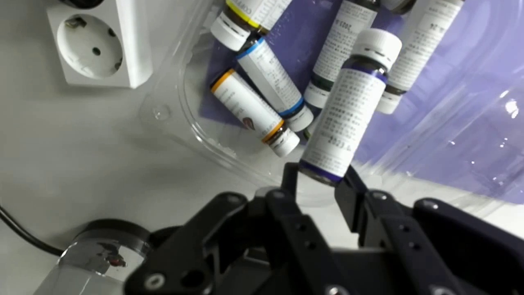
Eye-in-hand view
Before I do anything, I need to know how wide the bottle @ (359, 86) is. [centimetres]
Probably around 2.4 cm.
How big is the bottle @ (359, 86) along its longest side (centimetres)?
8.0 cm or so.
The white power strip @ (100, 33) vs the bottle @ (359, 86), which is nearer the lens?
The bottle is closer to the camera.
